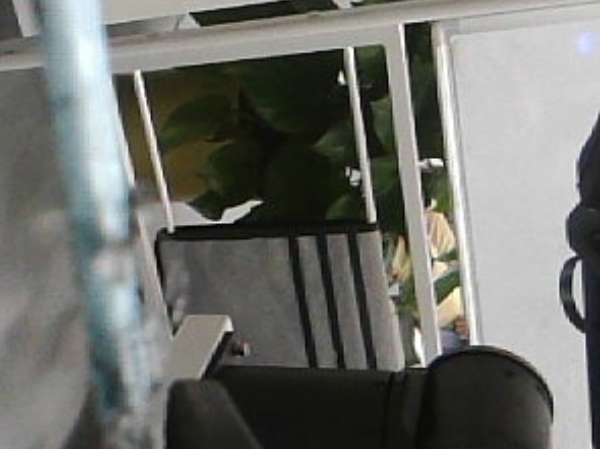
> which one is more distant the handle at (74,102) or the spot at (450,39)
spot at (450,39)
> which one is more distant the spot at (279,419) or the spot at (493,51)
spot at (493,51)
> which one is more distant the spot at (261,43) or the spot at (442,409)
spot at (261,43)
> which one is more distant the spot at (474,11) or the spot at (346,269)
spot at (346,269)
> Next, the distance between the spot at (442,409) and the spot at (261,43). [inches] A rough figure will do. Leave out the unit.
28
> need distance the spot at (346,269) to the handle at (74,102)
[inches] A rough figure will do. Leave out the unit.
45
